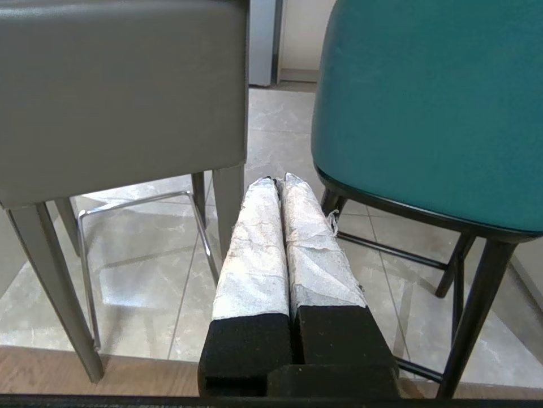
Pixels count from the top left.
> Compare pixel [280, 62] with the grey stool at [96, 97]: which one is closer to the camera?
grey stool at [96, 97]
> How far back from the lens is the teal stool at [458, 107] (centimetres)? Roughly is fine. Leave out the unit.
42
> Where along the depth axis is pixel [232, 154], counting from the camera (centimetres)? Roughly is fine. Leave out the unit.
61
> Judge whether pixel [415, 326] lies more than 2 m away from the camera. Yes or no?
No
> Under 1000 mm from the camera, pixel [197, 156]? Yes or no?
Yes
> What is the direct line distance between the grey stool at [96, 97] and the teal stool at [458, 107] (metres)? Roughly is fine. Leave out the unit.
0.44
